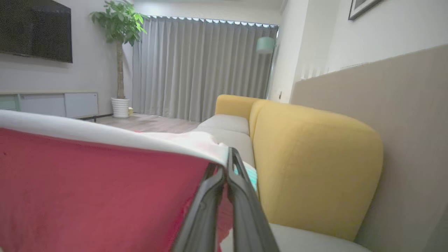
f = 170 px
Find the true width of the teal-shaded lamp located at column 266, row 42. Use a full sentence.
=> From the image, the width of the teal-shaded lamp located at column 266, row 42 is estimated at 29.3 centimeters.
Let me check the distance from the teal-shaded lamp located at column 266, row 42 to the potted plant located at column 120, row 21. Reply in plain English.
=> Straight-line distance, the teal-shaded lamp located at column 266, row 42 to the potted plant located at column 120, row 21: 245.9 centimeters.
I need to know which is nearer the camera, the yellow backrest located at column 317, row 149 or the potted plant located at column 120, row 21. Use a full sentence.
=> Comparing how far the yellow backrest located at column 317, row 149 and the potted plant located at column 120, row 21 are from the camera, the nearer is the yellow backrest.
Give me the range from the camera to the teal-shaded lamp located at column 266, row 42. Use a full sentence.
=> Seen from the camera, the teal-shaded lamp located at column 266, row 42 lies at a depth of 290.9 centimeters.
